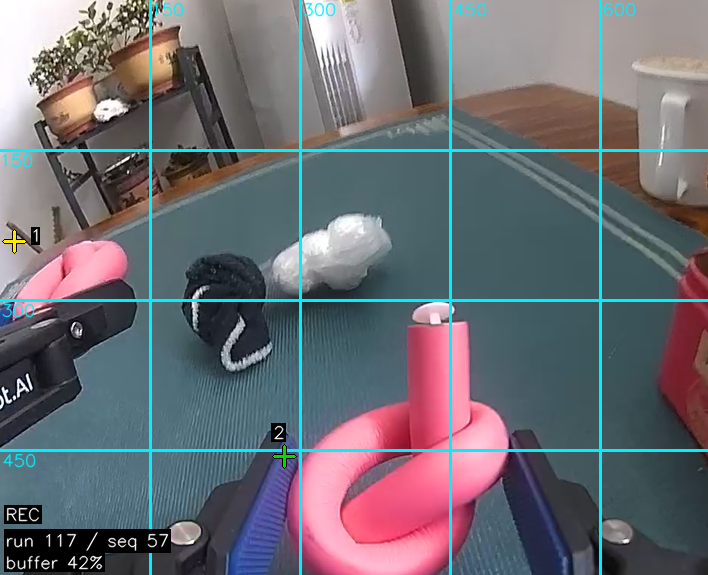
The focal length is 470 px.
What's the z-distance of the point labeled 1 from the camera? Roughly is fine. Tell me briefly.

I'd estimate 1755 mm.

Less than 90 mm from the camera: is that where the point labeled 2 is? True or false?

false

